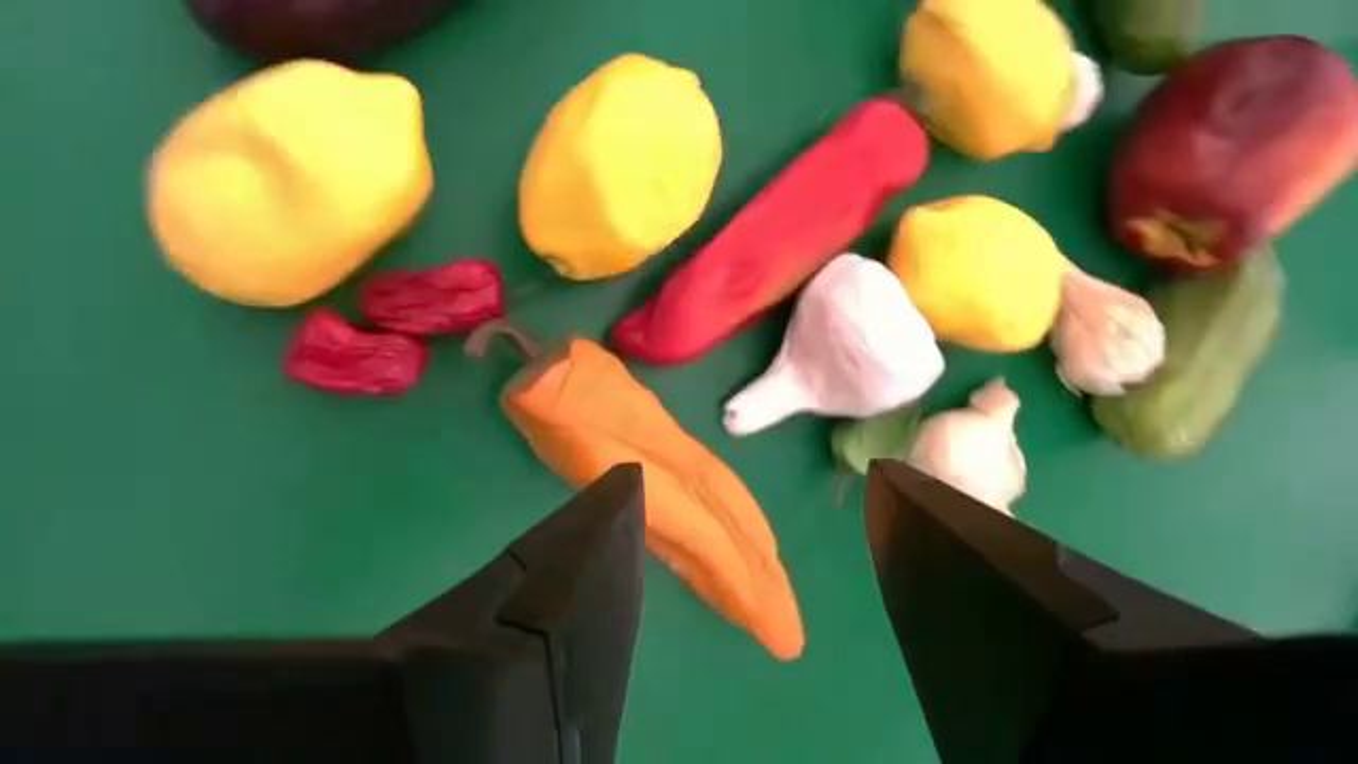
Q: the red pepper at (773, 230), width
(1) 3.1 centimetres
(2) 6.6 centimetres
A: (1) 3.1 centimetres
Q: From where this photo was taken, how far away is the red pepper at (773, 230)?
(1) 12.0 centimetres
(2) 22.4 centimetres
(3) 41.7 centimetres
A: (2) 22.4 centimetres
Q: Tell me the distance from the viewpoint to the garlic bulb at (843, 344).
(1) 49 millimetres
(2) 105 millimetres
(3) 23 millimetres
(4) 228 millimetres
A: (4) 228 millimetres
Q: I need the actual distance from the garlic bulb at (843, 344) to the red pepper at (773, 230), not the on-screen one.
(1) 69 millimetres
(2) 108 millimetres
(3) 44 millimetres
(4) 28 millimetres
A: (3) 44 millimetres
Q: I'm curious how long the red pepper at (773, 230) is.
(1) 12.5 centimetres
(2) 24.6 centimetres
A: (1) 12.5 centimetres
